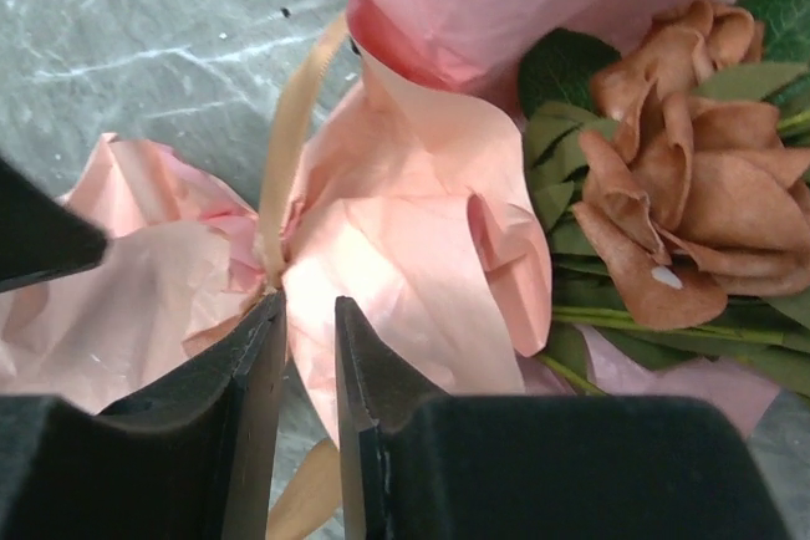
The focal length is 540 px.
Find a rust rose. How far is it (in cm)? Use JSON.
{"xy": [697, 217], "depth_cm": 13.9}
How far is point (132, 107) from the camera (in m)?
0.27
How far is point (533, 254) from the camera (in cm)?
15.5
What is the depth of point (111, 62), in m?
0.28
